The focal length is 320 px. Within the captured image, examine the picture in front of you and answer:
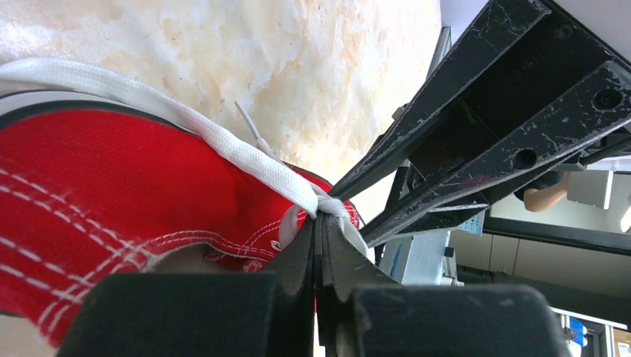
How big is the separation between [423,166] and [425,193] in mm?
57

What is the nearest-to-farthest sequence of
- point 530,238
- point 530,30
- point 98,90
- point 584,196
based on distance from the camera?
1. point 98,90
2. point 530,30
3. point 584,196
4. point 530,238

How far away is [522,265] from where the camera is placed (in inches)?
163.04

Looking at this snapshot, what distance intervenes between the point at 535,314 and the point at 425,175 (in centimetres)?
16.4

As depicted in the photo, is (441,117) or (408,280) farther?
(408,280)

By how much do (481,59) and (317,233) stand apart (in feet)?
0.333

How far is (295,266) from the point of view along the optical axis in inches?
3.42

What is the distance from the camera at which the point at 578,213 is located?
3832mm

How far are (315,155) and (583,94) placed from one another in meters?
0.168

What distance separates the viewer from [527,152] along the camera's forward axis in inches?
5.22

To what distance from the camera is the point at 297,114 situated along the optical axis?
0.735 feet

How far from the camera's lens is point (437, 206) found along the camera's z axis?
15.2cm

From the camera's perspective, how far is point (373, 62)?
0.338m

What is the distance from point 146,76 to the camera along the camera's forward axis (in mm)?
128

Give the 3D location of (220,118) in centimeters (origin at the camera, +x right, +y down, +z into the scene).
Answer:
(-5.1, -3.1, 16.4)

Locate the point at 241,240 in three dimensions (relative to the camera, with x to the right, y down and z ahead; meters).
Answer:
(-0.038, 0.030, 0.153)

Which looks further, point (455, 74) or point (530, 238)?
point (530, 238)

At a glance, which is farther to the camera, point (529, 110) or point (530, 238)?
point (530, 238)

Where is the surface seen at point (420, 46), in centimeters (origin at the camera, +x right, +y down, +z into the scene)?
(15.6, -20.8, 50.3)

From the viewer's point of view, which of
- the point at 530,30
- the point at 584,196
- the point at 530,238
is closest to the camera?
the point at 530,30

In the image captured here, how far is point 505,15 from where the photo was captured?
13.1cm

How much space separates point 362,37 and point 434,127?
18.5 centimetres

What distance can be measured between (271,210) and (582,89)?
0.454ft
